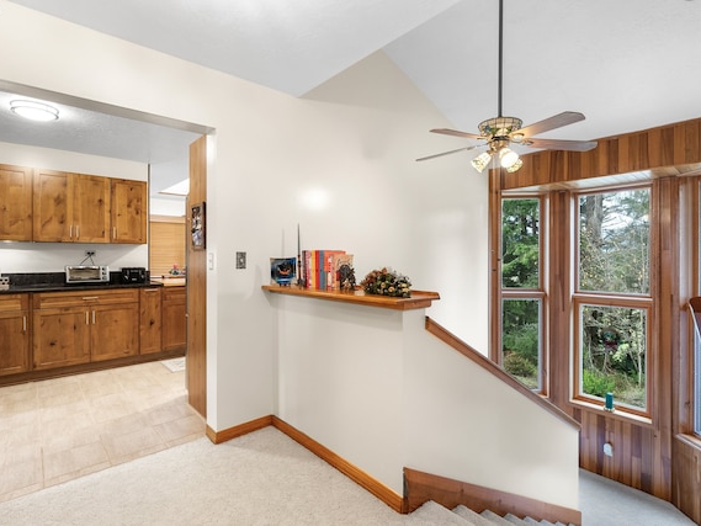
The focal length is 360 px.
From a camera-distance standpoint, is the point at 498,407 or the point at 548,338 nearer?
the point at 498,407

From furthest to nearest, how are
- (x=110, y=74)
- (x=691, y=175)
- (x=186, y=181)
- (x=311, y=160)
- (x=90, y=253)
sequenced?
(x=186, y=181)
(x=90, y=253)
(x=691, y=175)
(x=311, y=160)
(x=110, y=74)

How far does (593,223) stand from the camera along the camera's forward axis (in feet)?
14.9

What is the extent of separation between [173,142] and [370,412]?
3.62 metres

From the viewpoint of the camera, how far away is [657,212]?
3945 mm

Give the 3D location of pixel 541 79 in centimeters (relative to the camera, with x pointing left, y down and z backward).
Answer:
(-181, -175, -345)

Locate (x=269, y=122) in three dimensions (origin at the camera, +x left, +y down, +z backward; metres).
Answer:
(0.64, -1.10, -2.78)

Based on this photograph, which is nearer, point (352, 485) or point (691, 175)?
point (352, 485)

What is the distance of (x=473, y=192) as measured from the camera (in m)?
4.80

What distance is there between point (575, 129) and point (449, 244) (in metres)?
1.77

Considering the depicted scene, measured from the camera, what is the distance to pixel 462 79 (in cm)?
391

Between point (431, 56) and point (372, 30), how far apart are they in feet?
6.31

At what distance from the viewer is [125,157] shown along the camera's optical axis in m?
4.53

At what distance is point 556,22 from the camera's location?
114 inches

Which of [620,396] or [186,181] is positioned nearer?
[620,396]

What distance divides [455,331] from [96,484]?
3.80 meters

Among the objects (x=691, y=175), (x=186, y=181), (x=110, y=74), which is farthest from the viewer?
(x=186, y=181)

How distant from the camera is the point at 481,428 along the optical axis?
2213 millimetres

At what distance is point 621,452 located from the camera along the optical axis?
4.06 m

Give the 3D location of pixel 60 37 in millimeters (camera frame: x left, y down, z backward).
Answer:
(1584, -1232, -1895)

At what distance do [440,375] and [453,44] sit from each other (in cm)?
316

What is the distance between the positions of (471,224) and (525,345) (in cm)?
176

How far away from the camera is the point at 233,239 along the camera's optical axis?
2591mm
